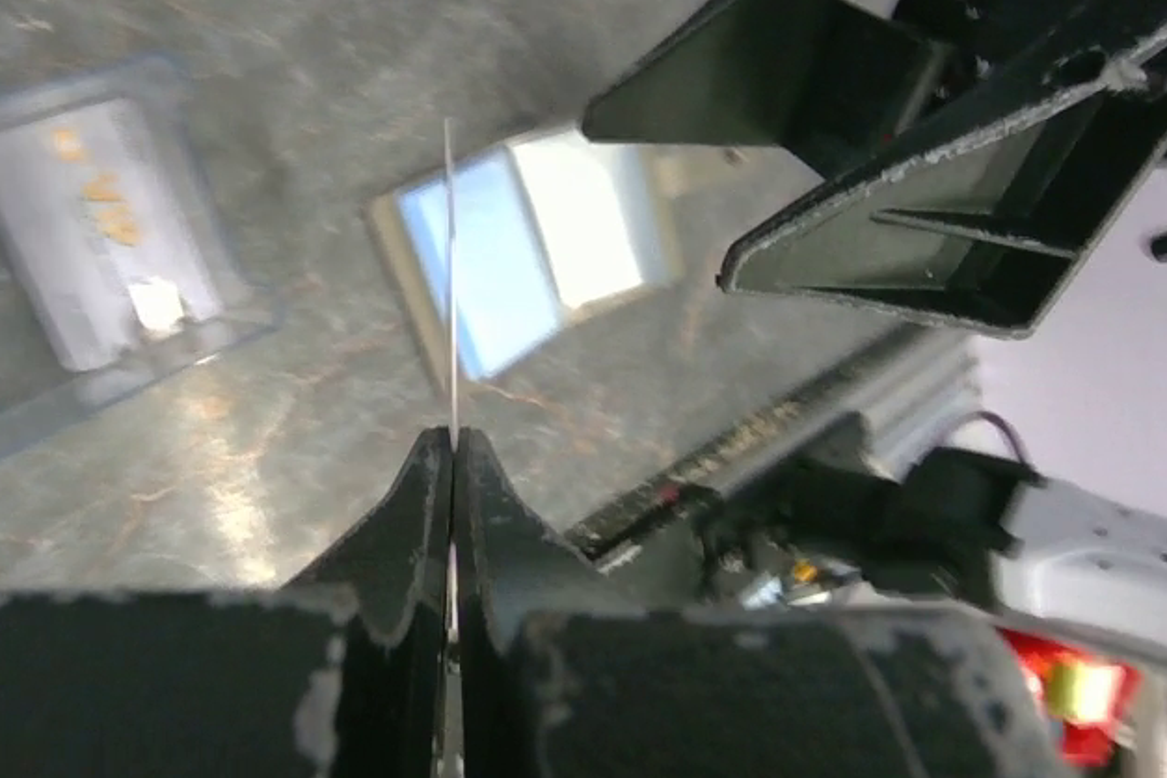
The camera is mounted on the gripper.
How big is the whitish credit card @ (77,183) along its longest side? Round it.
3 inches.
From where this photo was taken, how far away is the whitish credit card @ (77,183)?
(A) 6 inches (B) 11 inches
B
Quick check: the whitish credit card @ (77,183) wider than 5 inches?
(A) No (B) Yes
A
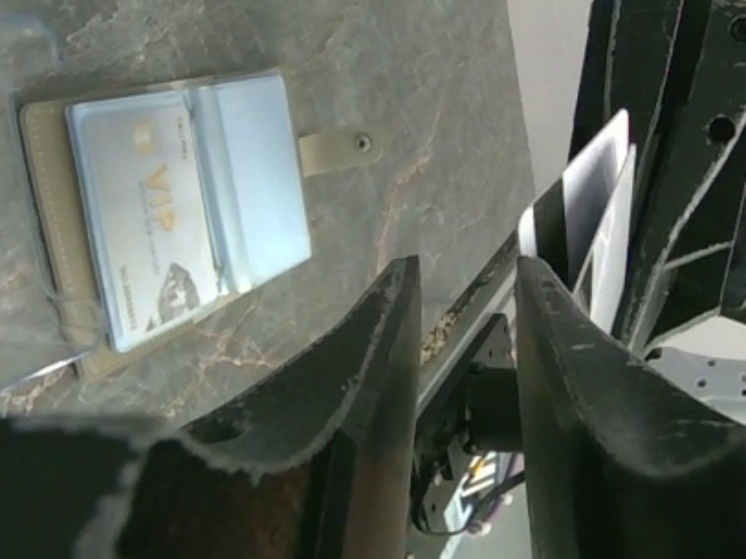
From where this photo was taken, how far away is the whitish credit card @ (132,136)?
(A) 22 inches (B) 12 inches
B
